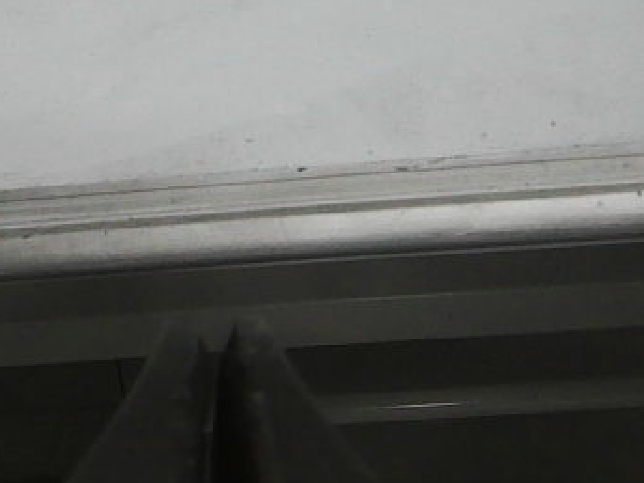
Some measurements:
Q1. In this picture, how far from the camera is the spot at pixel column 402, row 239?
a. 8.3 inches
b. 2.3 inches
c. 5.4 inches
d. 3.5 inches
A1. a

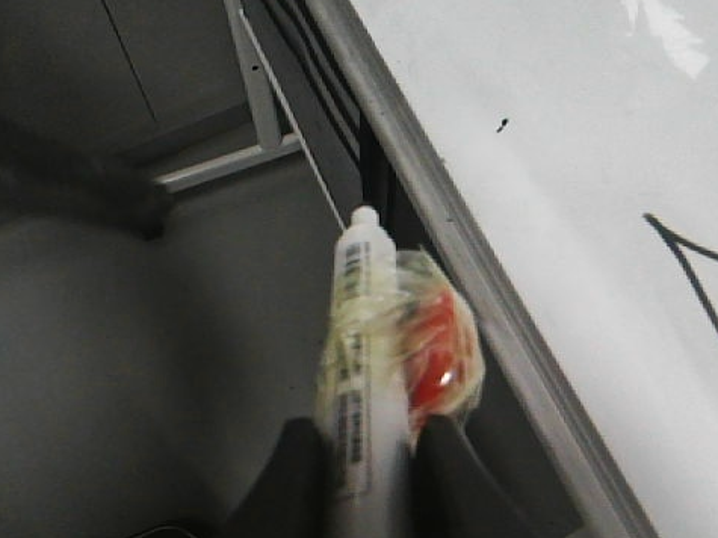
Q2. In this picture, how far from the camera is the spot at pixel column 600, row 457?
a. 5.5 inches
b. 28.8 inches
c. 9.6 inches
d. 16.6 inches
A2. c

